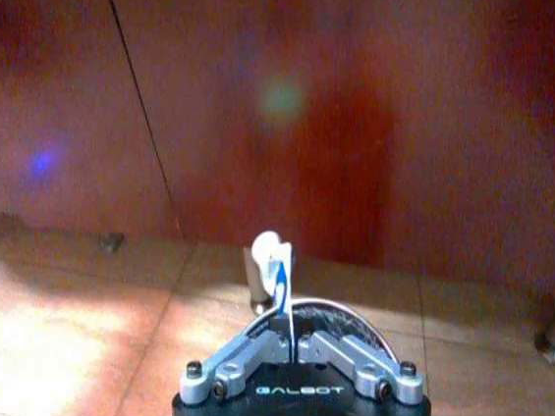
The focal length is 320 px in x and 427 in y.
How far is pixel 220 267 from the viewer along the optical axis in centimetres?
87.3

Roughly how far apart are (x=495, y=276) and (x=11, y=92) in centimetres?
88.2

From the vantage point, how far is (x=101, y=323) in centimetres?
81.1

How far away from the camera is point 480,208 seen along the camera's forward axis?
465mm

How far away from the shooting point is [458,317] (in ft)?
2.302

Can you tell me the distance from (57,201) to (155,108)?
36.1cm

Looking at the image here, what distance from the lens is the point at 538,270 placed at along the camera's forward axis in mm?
491

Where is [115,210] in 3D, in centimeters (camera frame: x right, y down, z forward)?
(-34.2, 0.4, 66.5)

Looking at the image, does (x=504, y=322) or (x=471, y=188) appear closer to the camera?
(x=471, y=188)

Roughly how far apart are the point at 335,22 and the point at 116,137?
406 millimetres

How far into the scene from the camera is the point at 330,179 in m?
0.504

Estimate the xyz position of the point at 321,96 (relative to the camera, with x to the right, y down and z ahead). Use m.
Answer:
(0.060, -0.114, 0.443)

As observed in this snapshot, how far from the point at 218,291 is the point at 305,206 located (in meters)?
0.388

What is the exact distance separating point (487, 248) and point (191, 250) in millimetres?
719

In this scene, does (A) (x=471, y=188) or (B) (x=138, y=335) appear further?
(B) (x=138, y=335)

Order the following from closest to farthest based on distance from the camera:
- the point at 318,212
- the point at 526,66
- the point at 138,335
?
the point at 526,66, the point at 318,212, the point at 138,335

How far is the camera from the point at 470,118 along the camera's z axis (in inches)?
16.09

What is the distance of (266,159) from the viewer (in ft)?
1.691

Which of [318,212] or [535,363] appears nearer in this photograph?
[318,212]

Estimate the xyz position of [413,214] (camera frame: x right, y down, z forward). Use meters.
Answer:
(0.209, 0.008, 0.497)

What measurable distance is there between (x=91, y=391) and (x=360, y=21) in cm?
77.7

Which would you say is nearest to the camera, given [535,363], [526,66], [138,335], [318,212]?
[526,66]

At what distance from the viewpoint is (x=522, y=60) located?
0.365 metres
